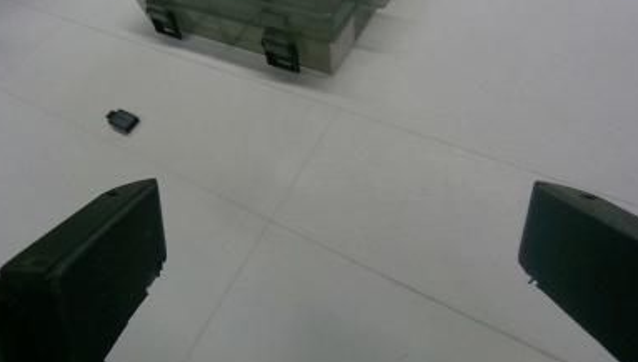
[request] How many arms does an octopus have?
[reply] An octopus has eight arms.
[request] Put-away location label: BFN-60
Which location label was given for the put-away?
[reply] The put-away location label is BFN-60.
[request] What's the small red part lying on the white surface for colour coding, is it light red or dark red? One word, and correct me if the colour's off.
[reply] Black
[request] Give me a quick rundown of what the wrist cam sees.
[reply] Two black gripper fingers come in from the left and right edges over a white surface marked with thin lines. A small dark part lies on the left side, and a translucent greenish case with black latches is partly cut off at the top.
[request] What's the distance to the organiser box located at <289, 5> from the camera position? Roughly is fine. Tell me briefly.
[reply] The organiser box located at <289, 5> is at a depth of 23 cm.
